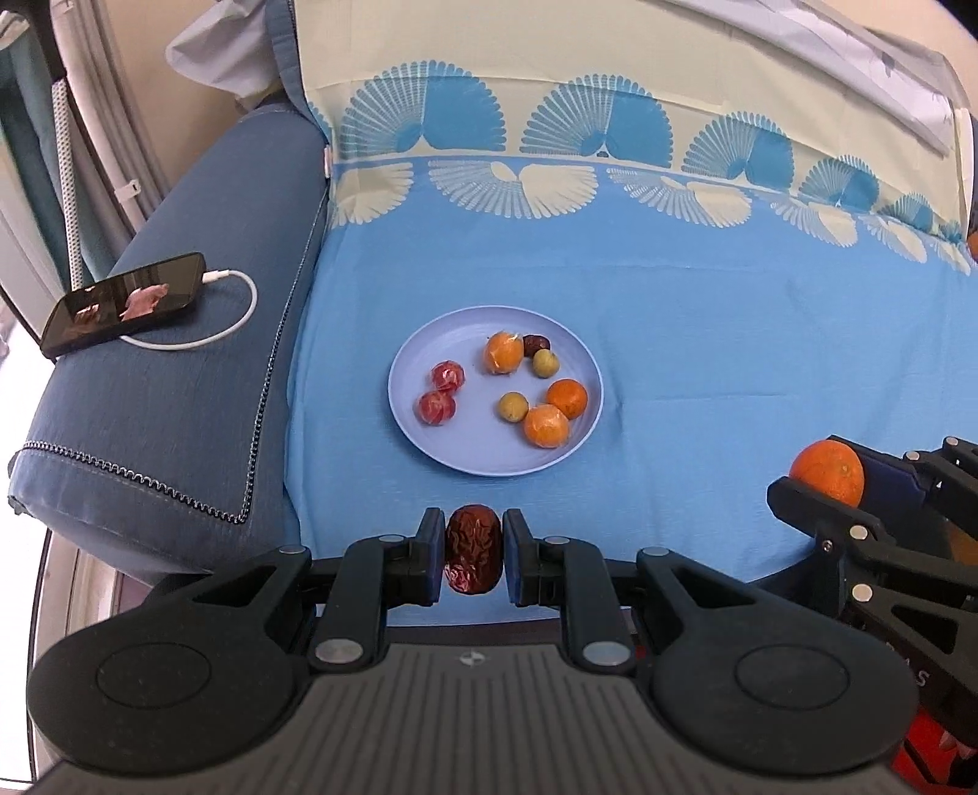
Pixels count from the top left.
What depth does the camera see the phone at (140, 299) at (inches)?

11.0 inches

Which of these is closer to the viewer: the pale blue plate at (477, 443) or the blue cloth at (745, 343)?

the pale blue plate

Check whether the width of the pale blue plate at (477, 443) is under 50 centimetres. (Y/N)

Y

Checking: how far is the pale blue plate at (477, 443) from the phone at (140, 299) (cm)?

31.1 centimetres

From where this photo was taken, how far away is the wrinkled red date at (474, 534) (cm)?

13.1 centimetres

